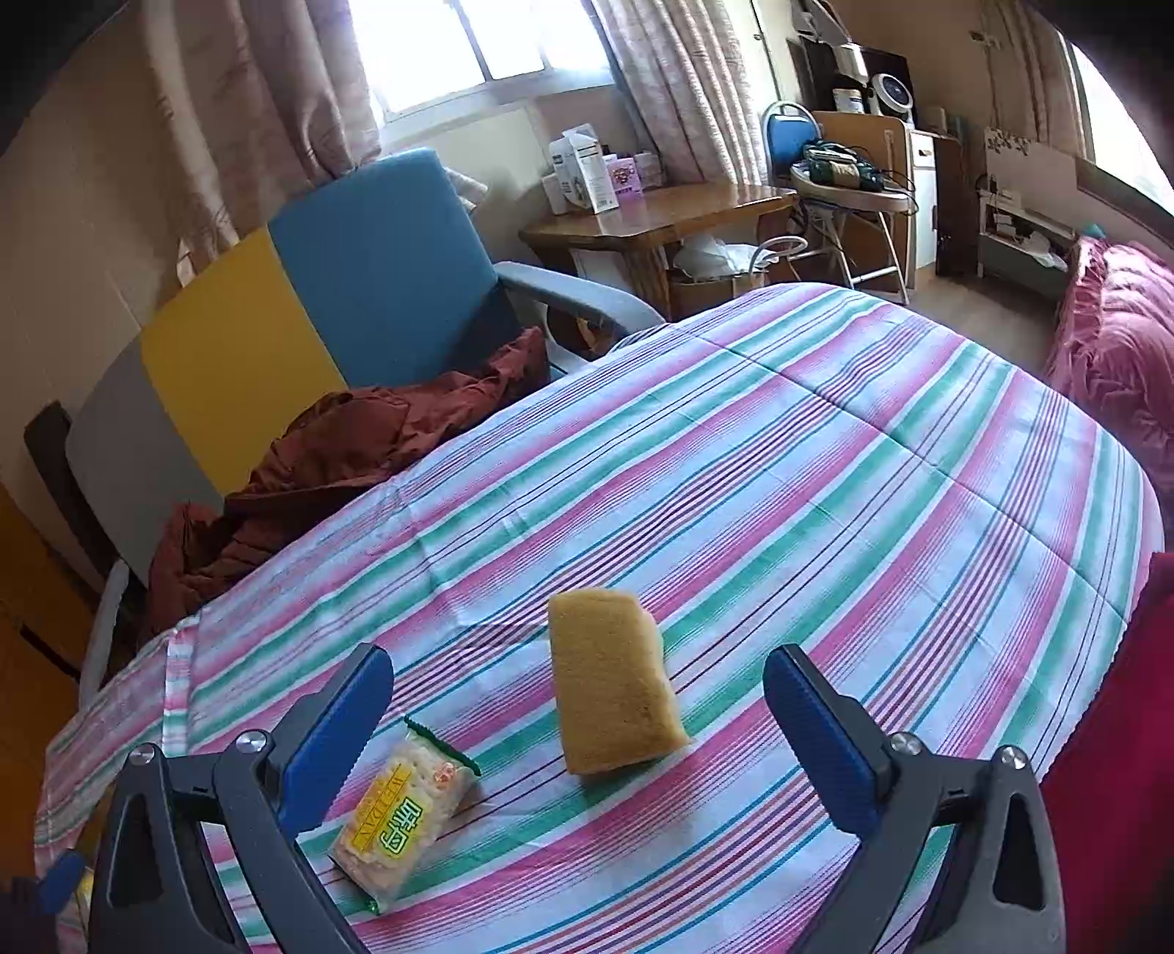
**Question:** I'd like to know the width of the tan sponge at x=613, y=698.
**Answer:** 4.8 centimeters

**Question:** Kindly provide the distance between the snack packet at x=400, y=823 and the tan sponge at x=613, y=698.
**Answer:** 13.0 centimeters

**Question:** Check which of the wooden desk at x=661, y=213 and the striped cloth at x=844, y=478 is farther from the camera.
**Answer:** the wooden desk

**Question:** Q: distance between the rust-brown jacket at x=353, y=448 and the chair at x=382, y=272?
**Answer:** 48.0 centimeters

